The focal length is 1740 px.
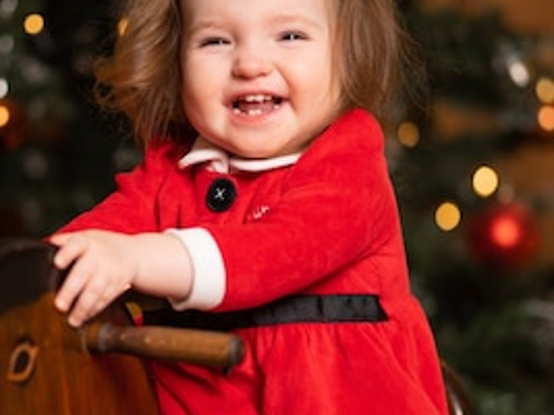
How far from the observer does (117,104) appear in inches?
61.6

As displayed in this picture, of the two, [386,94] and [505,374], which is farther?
[505,374]

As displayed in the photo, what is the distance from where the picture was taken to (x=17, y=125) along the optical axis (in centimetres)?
213

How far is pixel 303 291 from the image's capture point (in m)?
1.43

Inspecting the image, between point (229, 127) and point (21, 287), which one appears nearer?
point (21, 287)

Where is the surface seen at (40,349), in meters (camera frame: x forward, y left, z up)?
(1.20, 0.16, -0.10)

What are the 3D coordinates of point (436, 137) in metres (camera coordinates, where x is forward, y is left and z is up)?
(2.65, -0.24, 0.11)

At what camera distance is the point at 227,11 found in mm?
1434

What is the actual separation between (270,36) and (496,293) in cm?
116

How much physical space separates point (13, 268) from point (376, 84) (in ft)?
1.53

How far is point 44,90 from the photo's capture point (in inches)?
85.7

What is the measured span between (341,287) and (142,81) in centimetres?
27

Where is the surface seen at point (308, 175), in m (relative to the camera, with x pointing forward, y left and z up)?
(1.43, -0.03, 0.03)

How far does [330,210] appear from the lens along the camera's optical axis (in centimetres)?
139

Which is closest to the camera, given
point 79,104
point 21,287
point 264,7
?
point 21,287

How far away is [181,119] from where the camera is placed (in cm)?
155

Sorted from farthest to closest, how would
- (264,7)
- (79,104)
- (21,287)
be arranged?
(79,104) → (264,7) → (21,287)

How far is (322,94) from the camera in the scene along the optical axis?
1.46 m

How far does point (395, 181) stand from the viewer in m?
2.27

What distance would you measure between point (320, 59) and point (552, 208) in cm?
130

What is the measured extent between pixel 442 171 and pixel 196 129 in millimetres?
1041

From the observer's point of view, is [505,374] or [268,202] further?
[505,374]

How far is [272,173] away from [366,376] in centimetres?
19
